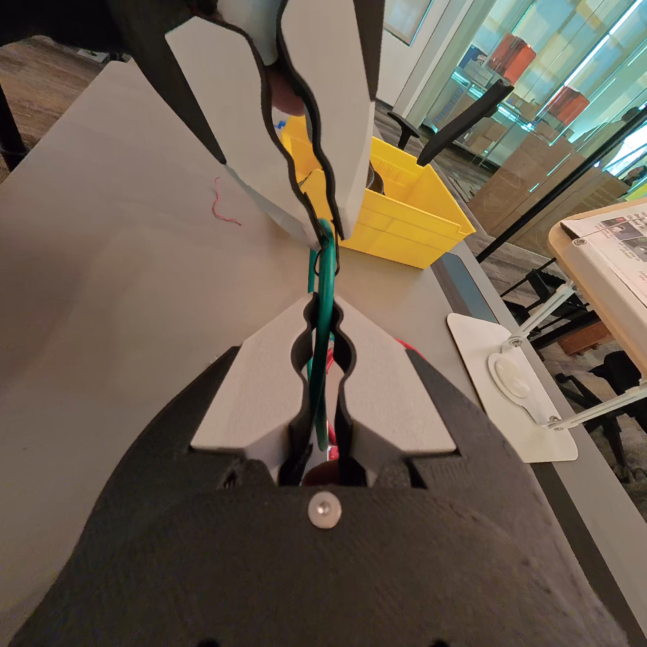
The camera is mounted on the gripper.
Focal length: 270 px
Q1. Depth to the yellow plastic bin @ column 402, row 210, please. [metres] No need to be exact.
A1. 0.38 m, roughly.

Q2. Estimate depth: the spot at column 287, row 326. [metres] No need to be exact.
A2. 0.11 m from the camera.

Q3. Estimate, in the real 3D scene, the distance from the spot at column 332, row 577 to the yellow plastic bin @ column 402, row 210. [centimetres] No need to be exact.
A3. Around 40 cm, point to point.

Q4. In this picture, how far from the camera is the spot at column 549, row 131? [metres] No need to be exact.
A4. About 2.66 m from the camera.

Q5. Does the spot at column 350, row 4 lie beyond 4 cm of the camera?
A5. yep

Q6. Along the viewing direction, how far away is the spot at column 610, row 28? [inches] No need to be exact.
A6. 152 in.

